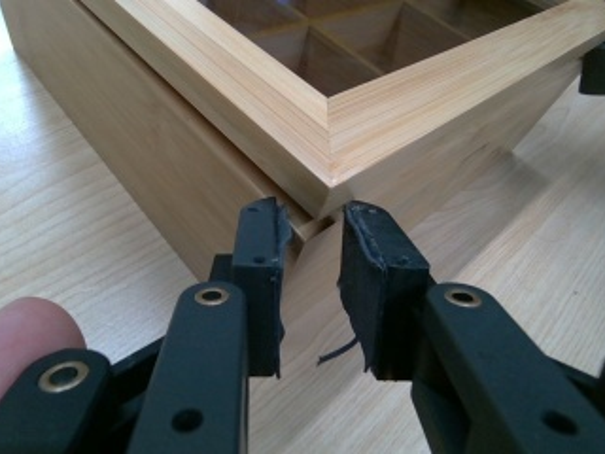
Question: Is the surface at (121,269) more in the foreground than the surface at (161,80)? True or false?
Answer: False.

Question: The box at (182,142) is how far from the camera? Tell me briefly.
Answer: The estimated depth of the box at (182,142) from the camera is 13.2 cm.

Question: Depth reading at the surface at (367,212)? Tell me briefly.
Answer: The distance from the camera to the surface at (367,212) is 9.7 cm.

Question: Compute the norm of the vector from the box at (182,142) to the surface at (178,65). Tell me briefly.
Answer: As the crow flies, the box at (182,142) to the surface at (178,65) is 2.7 cm.

